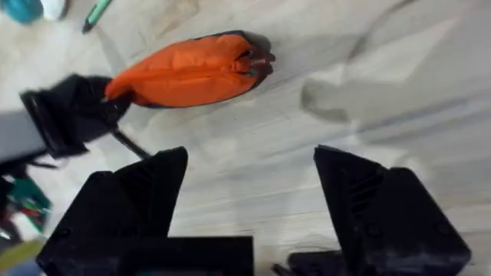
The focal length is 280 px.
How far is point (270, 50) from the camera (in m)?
0.36
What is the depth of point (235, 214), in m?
0.46
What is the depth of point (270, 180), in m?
0.41
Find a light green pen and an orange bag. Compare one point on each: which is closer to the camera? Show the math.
Light green pen: pixel (96, 14), depth ≈ 47.8 cm
Orange bag: pixel (209, 68), depth ≈ 32.0 cm
Comparison: 32.0 < 47.8
Closer to the camera: orange bag
